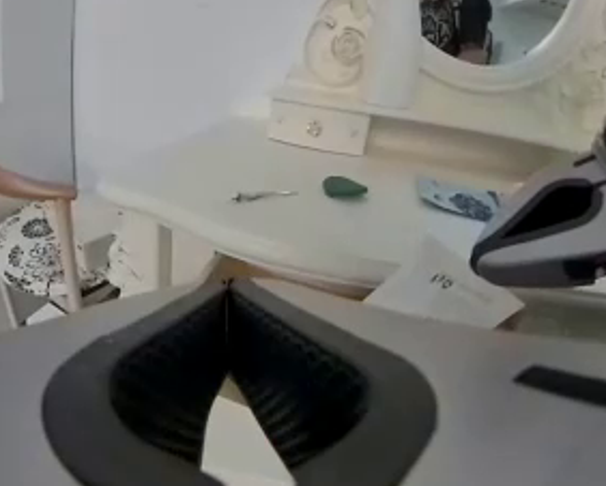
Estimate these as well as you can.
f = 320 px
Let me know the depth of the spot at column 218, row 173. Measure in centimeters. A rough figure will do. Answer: 40 centimeters
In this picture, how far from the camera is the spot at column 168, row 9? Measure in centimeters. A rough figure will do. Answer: 58 centimeters
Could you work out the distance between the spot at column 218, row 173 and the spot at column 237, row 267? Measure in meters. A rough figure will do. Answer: 0.12 meters
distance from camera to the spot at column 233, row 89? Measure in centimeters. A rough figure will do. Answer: 65 centimeters
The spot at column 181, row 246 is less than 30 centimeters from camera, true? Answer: Nope
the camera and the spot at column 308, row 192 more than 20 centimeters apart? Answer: Yep
